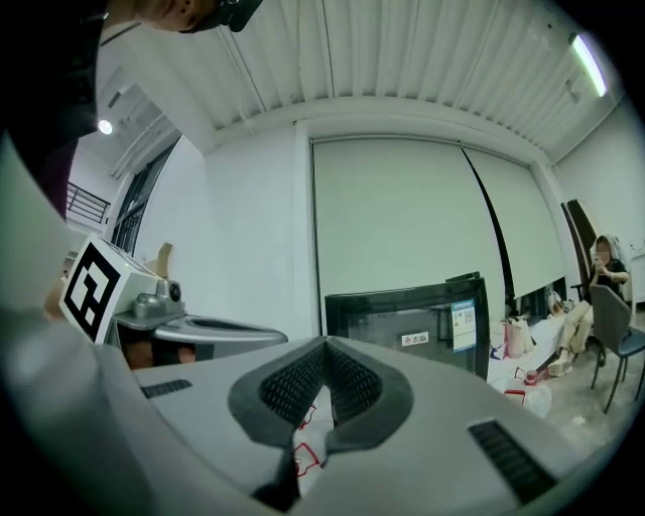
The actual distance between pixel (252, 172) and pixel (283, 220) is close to 67.7 centimeters.
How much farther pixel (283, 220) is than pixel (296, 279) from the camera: 13.8 centimeters.
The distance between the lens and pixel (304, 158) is 111.9 centimeters.
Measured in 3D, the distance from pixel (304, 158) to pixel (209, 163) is 127.2 centimeters.
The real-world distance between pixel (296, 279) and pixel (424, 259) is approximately 93.2 centimeters.
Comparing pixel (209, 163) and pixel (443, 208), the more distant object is pixel (209, 163).
